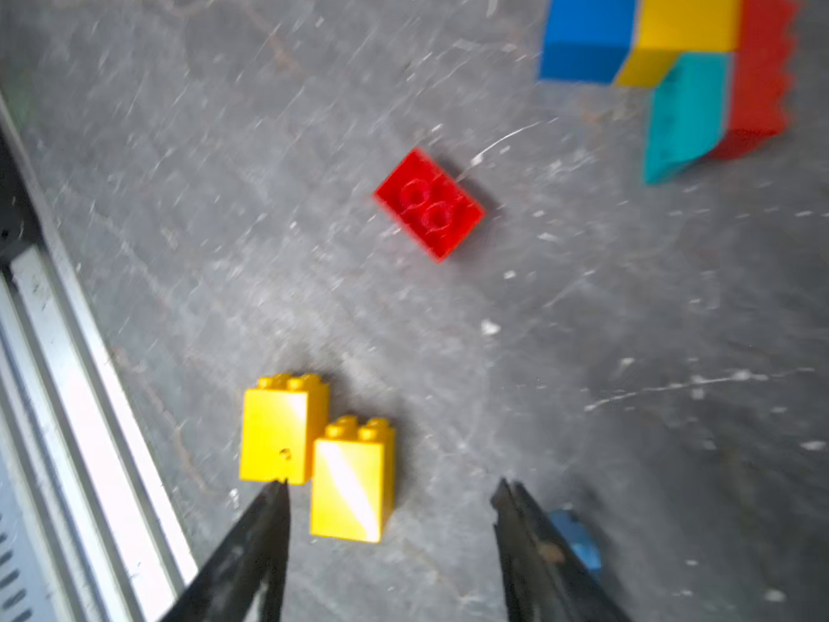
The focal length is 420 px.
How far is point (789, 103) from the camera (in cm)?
19.9
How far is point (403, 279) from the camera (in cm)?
22.4
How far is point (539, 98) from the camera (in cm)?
22.2
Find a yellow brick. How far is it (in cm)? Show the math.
Position in the image: (287, 406)
Edge pixels: (243, 424), (323, 431)
Size in the image = √((323 - 243)² + (431 - 424)²) = 80 px
True size ≈ 3.8 cm
Depth = focal length × true size / size in the image = 420 × 3.8 / 80 = 19.9 cm
